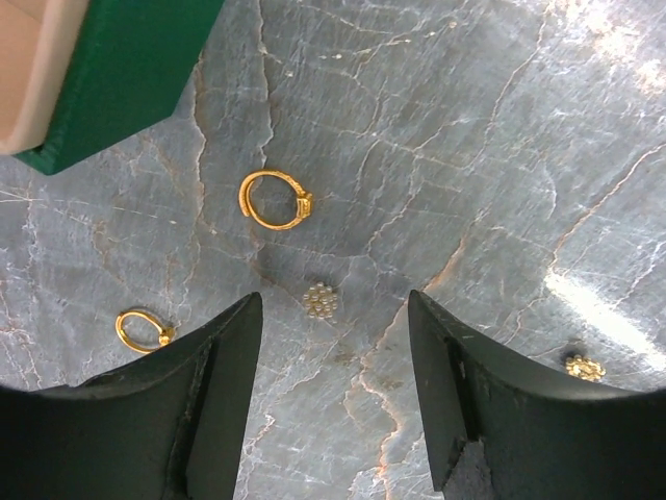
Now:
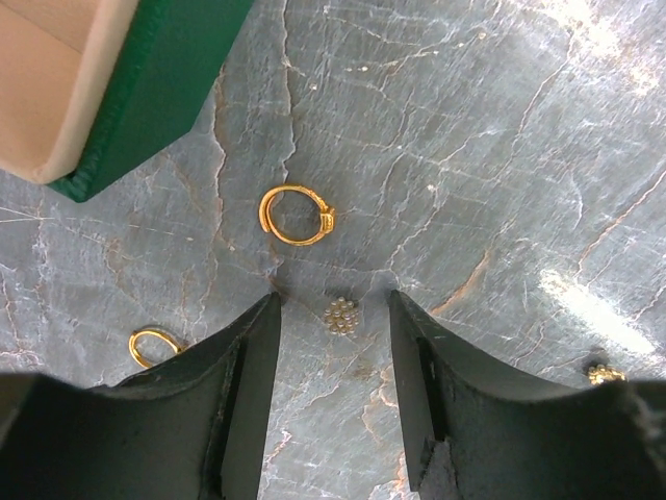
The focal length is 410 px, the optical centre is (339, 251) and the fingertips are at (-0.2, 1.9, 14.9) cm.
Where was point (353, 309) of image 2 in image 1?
[331, 293]
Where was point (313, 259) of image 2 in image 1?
[292, 244]
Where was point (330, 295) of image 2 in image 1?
[309, 280]
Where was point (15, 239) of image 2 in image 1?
[5, 219]
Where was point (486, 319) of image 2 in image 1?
[463, 307]
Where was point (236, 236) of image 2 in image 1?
[218, 220]
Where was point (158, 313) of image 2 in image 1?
[144, 294]
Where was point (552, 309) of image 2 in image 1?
[528, 299]
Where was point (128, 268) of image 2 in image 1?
[114, 250]
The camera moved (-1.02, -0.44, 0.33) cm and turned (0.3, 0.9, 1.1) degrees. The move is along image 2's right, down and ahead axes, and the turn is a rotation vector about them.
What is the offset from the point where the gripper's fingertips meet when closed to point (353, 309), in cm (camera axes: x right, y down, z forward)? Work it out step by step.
In image 1: (331, 293)
Lens distortion: small
Without the rotation = (331, 293) rotated by (-0.3, -0.9, -1.1) degrees = (325, 295)
Disparity in x = 325 - 353 = -28 px
Pixels from centre = 325 - 339 = -14 px
Depth = (focal length × move right - pixels from centre × move ahead) / disparity = (410 × (-1.02) - (-14) × 0.33) / (-28) = (-418.2 - (-4.62)) / (-28) = -413.58 / (-28) = 14.8 cm
Right of the camera = (x - centre x) × depth / focal length = (353 - 339) × 14.8 / 410 = 0.5 cm
Down from the camera = (y - centre y) × depth / focal length = (309 - 251) × 14.8 / 410 = 2.1 cm
Offset = (right, down, depth) - fingertips = (0.5, 2.1, 14.8) - (-0.2, 1.9, 14.9) = (0.7, 0.2, -0.1) cm
Between the fingers? yes
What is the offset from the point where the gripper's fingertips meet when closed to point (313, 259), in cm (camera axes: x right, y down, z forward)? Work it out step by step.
In image 1: (292, 244)
Lens distortion: small
Without the rotation = (292, 244) rotated by (-0.3, -0.9, -1.1) degrees = (285, 247)
Disparity in x = 285 - 313 = -28 px
Pixels from centre = 285 - 339 = -54 px
Depth = (focal length × move right - pixels from centre × move ahead) / disparity = (410 × (-1.02) - (-54) × 0.33) / (-28) = (-418.2 - (-17.82)) / (-28) = -400.38 / (-28) = 14.3 cm
Right of the camera = (x - centre x) × depth / focal length = (313 - 339) × 14.3 / 410 = -0.9 cm
Down from the camera = (y - centre y) × depth / focal length = (259 - 251) × 14.3 / 410 = 0.3 cm
Offset = (right, down, depth) - fingertips = (-0.9, 0.3, 14.3) - (-0.2, 1.9, 14.9) = (-0.7, -1.6, -0.6) cm
Between the fingers? maybe
